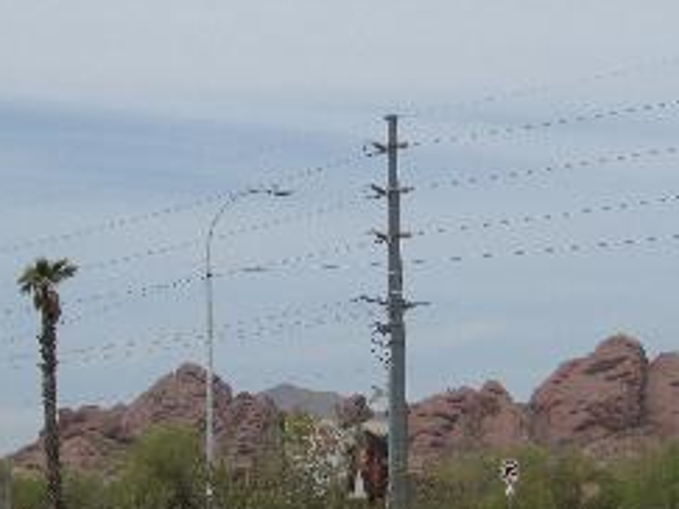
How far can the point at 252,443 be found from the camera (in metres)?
33.5

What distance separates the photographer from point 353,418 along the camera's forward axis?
35.2 metres

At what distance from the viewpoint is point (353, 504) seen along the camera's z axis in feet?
98.2

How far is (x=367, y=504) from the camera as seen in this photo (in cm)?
3035
